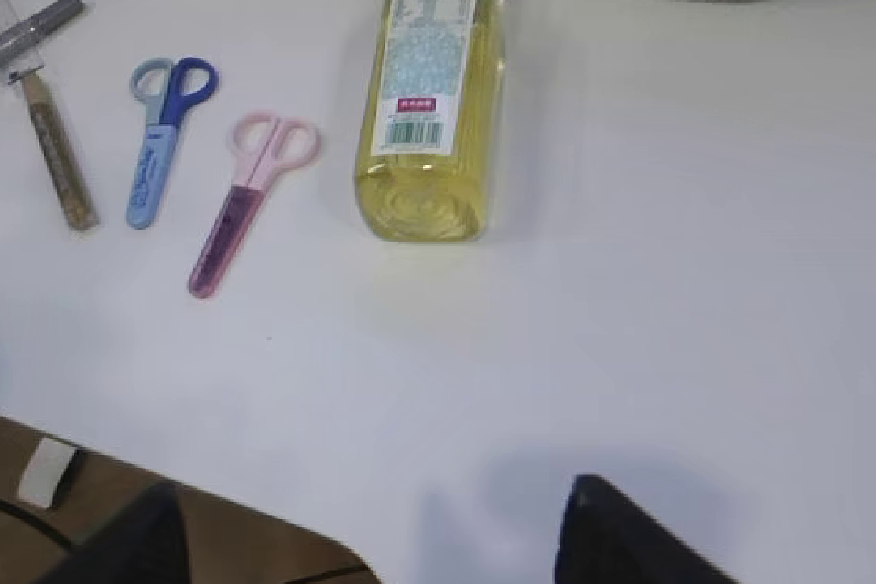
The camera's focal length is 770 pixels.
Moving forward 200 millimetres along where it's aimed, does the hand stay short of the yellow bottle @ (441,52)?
Yes
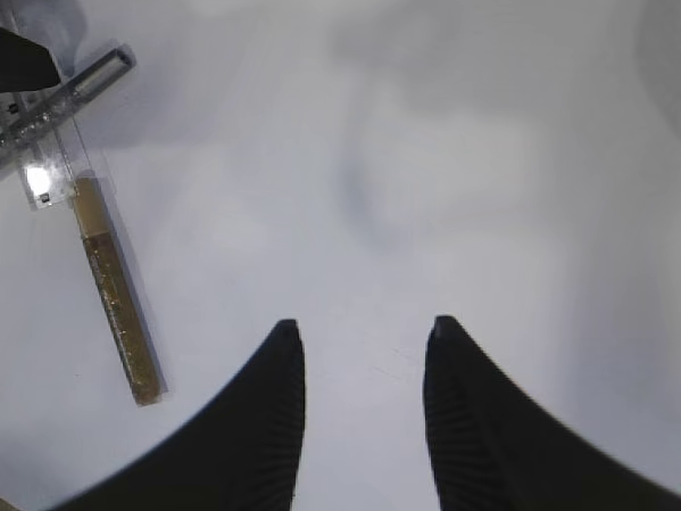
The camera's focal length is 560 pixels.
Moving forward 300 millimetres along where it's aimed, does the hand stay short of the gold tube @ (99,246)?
No
